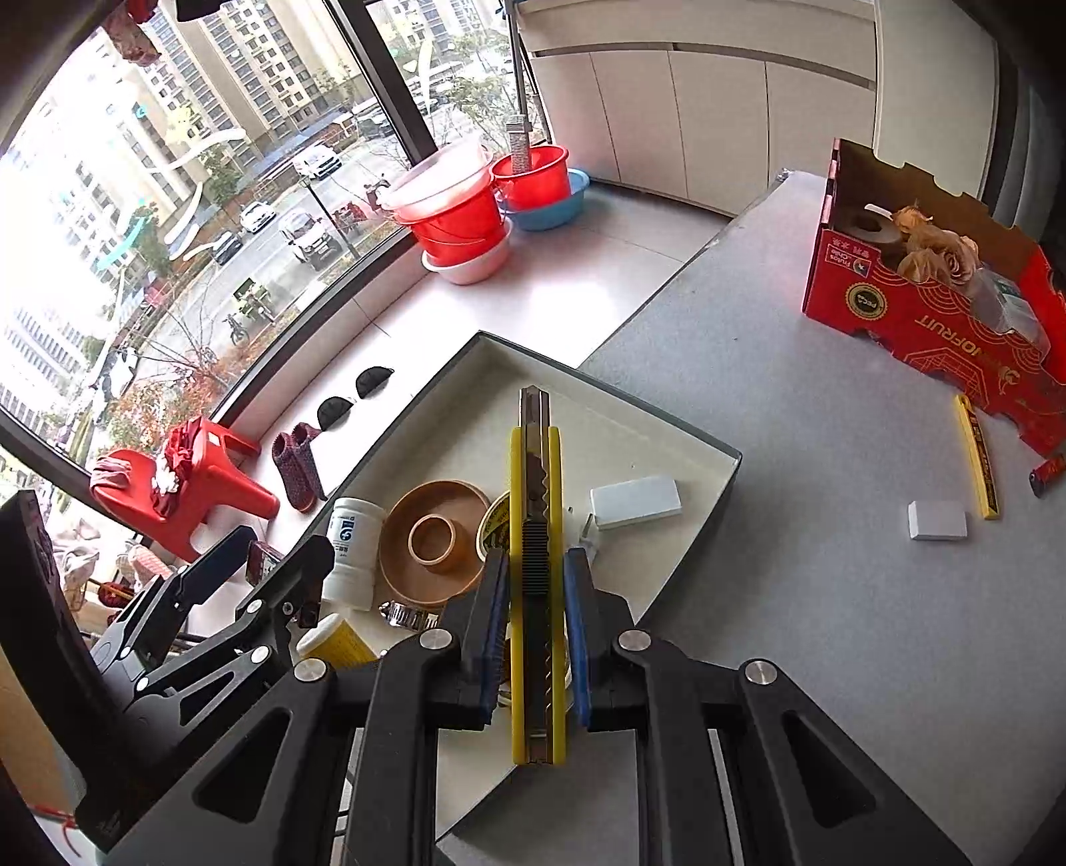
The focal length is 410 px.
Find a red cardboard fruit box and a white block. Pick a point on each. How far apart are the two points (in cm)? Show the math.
Red cardboard fruit box: pixel (867, 299), depth ≈ 21.0 cm
White block: pixel (653, 497), depth ≈ 22.4 cm
Difference in the image plane ≈ 22.1 cm
Depth difference = 22.4 - 21.0 = 1.4 cm
Straight-line distance = sqrt(difference in the image plane^2 + depth difference^2) = sqrt(22.1^2 + 1.4^2) = 22.1 cm
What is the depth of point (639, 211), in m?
1.24
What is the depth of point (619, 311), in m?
1.05
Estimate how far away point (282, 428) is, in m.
1.26
